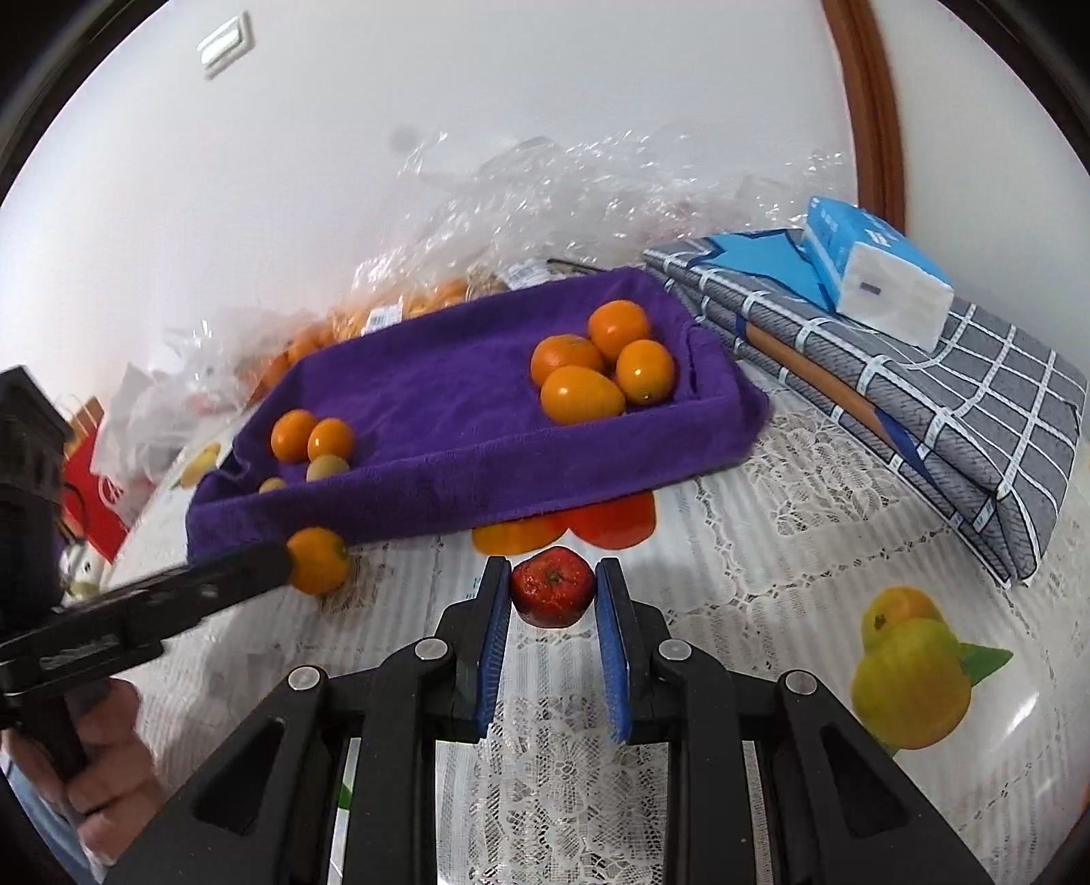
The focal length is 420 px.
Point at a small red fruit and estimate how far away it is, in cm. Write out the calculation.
Pixel: (554, 582)
Opposite edges: (516, 610), (591, 569)
Apparent size = √((591 − 516)² + (610 − 569)²) = 85 px
Actual size ≈ 2.3 cm
Distance from the camera = focal length × actual size / apparent size = 420 × 2.3 / 85 = 11.4 cm
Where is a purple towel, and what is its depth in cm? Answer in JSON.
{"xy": [505, 459], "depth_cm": 17.1}
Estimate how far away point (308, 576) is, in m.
0.163
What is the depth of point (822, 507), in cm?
15.3
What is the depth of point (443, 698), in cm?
6.9
